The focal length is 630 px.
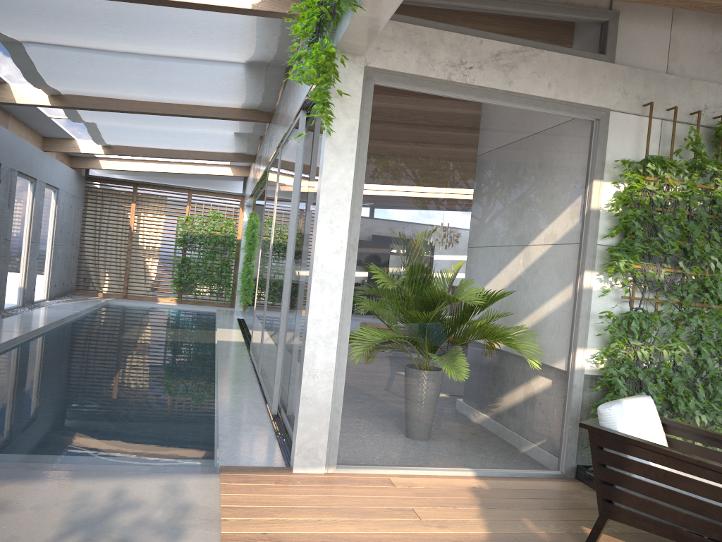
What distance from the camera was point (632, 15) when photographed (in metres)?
4.52

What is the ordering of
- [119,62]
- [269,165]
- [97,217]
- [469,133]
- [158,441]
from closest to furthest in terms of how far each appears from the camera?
[469,133]
[158,441]
[119,62]
[269,165]
[97,217]

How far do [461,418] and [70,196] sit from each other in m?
13.3

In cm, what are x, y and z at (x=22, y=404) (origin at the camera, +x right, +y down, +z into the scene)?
(-288, 114, 532)

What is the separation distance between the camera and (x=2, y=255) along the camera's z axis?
34.5ft

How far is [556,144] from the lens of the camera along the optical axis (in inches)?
174

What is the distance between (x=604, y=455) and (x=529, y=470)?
51.7 inches

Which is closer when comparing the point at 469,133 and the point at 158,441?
the point at 469,133

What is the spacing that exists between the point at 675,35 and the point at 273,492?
424 centimetres

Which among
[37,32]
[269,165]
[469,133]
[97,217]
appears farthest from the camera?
[97,217]

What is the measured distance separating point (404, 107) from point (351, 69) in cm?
43

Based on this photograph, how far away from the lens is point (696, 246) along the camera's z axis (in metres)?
4.43

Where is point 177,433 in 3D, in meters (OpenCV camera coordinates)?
(-1.45, 1.28, 4.92)

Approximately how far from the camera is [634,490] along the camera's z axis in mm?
3103

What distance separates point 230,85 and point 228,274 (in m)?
9.47

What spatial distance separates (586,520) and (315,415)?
68.5 inches

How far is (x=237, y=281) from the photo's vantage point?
53.4 feet

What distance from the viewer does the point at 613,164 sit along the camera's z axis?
4.52 meters

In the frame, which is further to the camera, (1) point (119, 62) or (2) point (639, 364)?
(1) point (119, 62)

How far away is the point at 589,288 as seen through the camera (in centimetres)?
447

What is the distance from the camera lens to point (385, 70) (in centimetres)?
410

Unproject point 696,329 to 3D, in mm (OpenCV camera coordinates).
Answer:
(2445, 423, 4551)

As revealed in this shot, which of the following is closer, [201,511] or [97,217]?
[201,511]
